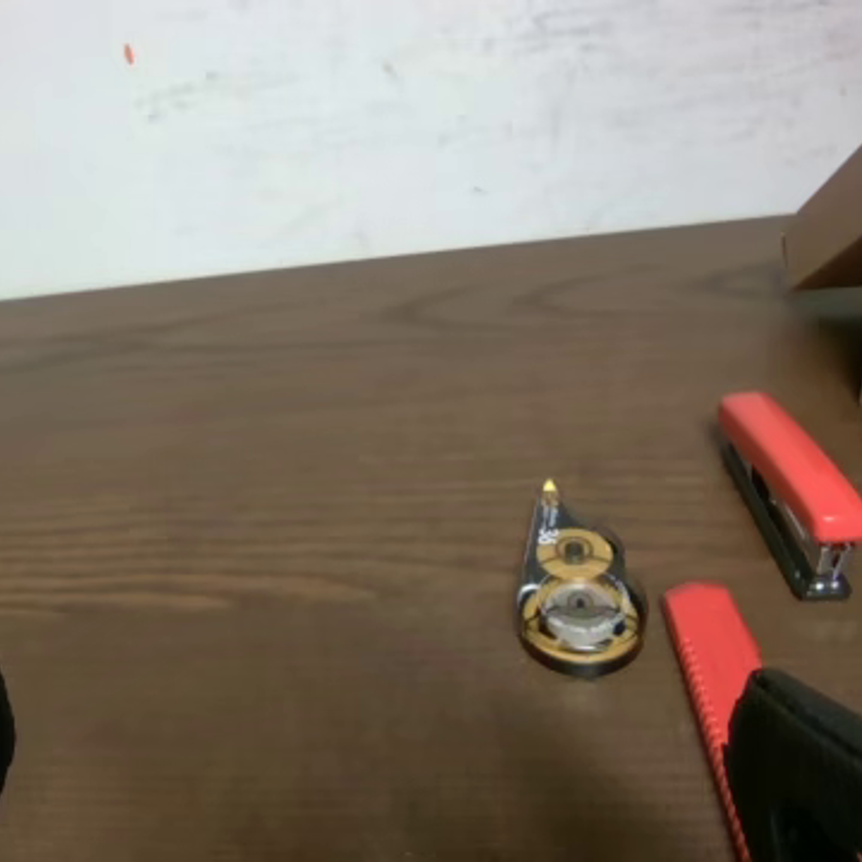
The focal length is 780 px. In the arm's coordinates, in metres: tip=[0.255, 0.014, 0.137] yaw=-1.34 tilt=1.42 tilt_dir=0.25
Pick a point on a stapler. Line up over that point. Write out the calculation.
Stapler: pixel (791, 489)
Where the gripper would land: below the picture
Gap right in the picture ~ 0.141 m
Gap up in the picture ~ 0.160 m
Picture right, in the arm's axes = (cos(yaw), sin(yaw)) = (cos(-1.34), sin(-1.34)) = (0.229, -0.973)
Picture up, in the arm's axes = (-sin(yaw), cos(yaw)) = (0.973, 0.229)
Move = gap right * picture right + gap up * picture up = 0.141 * (0.229, -0.973) + 0.160 * (0.973, 0.229) = (0.188, -0.101) m
Target = tip + move = (0.255, 0.014) + (0.188, -0.101) = (0.443, -0.087) m
Distance to move = sqrt(0.188**2 + (-0.101)**2) = 0.213 m
Lined up before the move (within 0.02 m)? 0.213 >= 0.02, so no
